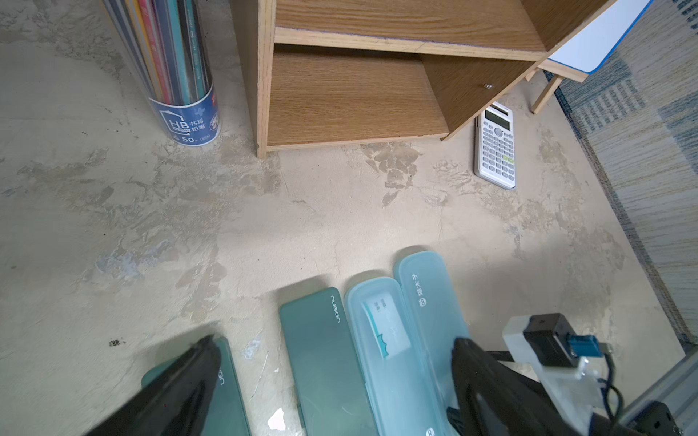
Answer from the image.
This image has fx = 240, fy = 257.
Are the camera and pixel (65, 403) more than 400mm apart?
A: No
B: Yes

A

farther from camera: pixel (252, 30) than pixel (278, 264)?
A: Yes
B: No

B

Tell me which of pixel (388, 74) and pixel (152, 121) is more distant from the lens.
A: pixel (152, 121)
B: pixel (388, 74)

B

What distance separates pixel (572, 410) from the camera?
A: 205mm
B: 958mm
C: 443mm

A

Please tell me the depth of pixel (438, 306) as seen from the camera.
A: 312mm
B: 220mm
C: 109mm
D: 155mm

A

